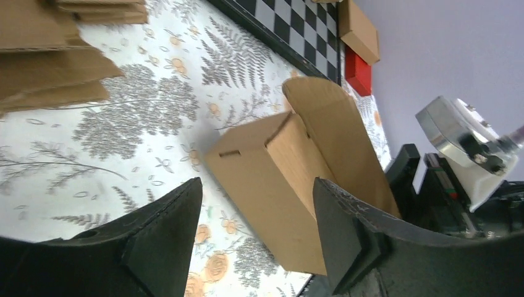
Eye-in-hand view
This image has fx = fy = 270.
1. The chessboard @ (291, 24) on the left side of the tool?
No.
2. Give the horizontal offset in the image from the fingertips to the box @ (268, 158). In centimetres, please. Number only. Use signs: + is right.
0.6
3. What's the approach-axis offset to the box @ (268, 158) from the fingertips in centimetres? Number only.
5.0
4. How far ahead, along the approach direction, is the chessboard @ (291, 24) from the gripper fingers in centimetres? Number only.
33.2
